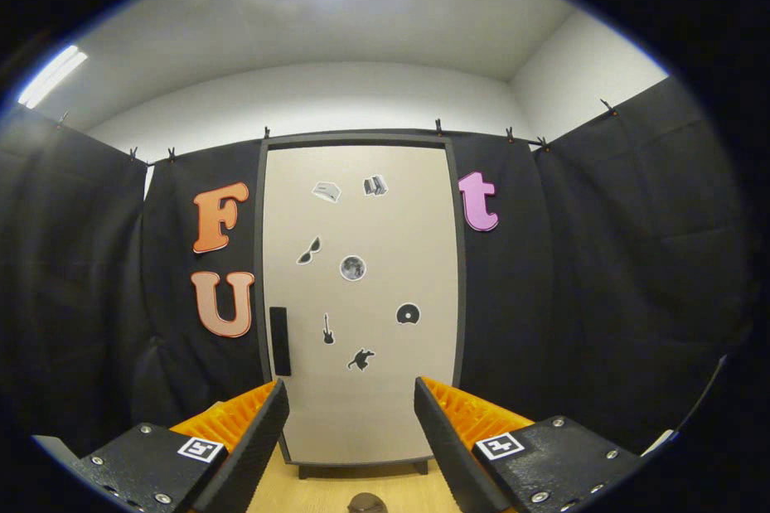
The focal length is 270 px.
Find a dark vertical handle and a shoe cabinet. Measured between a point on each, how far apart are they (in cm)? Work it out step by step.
Dark vertical handle: at (280, 341), depth ~ 40.3 cm
Shoe cabinet: at (359, 292), depth ~ 42.2 cm
Offset in the image plane ~ 15.1 cm
Depth offset = 42.2 - 40.3 = 1.9 cm
Straight-line distance = sqrt(offset in the image plane**2 + depth offset**2) = sqrt(15.1**2 + 1.9**2) = 15.2 cm
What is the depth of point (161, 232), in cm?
97.7
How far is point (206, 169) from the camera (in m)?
1.002
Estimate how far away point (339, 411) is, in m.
0.420
